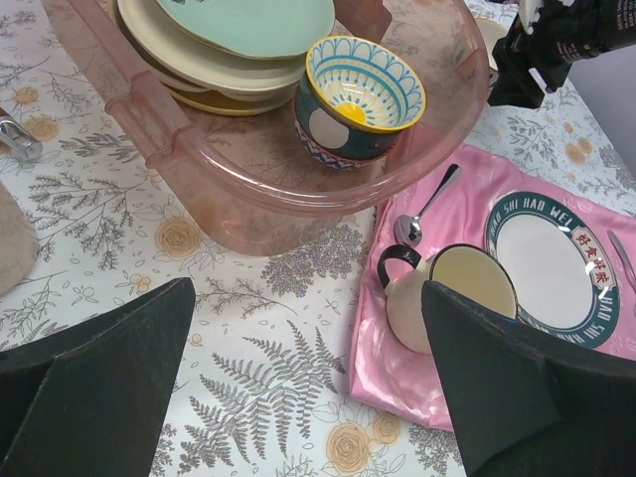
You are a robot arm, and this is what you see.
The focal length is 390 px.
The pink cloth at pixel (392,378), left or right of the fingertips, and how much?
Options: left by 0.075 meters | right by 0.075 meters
right by 0.075 meters
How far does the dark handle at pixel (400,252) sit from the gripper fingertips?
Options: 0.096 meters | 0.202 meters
0.202 meters
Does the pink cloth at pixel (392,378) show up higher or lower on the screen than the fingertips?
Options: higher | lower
lower
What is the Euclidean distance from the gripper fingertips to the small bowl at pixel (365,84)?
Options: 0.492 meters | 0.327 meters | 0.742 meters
0.327 meters
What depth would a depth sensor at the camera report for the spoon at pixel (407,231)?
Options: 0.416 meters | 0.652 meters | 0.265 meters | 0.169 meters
0.416 meters
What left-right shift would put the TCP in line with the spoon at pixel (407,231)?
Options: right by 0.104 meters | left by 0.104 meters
right by 0.104 meters
